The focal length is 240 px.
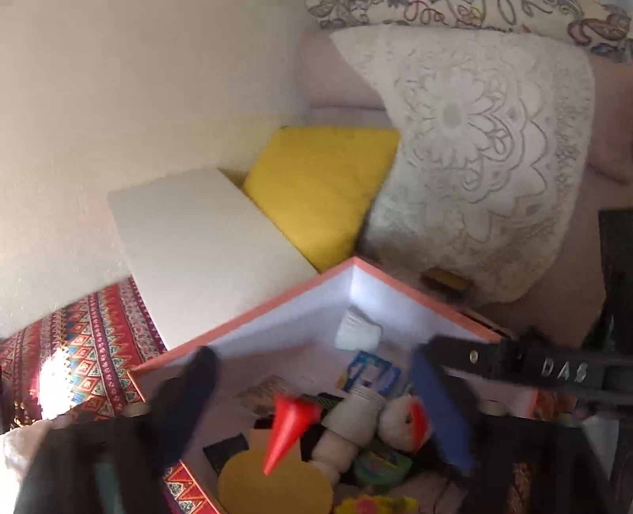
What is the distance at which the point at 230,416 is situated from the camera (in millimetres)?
302

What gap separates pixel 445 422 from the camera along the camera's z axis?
0.071 meters

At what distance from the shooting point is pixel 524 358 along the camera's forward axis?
0.330 ft

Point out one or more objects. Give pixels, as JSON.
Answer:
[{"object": "white lid", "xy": [206, 253]}, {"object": "yellow cushion", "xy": [321, 190]}, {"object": "salmon-pink box", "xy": [277, 301]}, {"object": "lace-covered pillow", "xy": [475, 158]}, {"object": "red cone", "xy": [289, 427]}]

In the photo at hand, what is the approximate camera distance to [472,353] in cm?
13.4

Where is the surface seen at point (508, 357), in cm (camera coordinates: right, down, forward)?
(10.8, 5.2, 10.6)

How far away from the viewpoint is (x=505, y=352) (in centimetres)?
10.7

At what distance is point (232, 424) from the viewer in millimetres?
291

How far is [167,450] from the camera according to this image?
0.063 metres

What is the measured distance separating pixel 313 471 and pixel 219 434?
0.494 ft

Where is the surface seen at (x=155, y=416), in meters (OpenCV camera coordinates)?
(-0.058, 0.055, 0.067)

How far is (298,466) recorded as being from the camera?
0.200 meters
